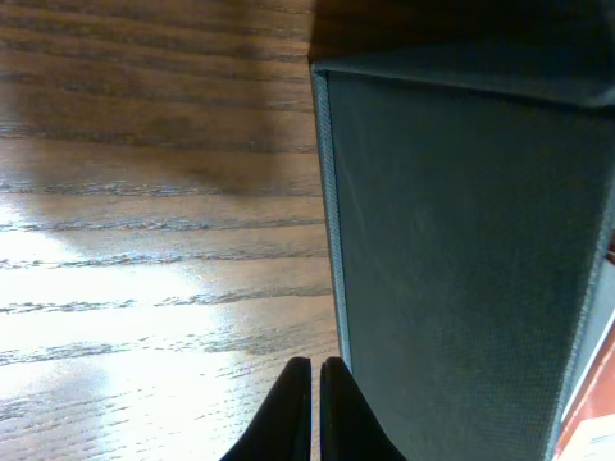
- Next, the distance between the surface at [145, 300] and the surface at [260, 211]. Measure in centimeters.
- 4.1cm
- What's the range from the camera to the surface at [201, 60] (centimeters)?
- 9.9cm
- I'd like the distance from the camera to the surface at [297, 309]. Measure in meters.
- 0.142m
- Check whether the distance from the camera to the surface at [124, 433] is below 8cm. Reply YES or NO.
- NO
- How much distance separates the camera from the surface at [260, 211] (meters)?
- 0.122m
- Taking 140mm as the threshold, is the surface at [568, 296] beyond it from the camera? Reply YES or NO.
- NO
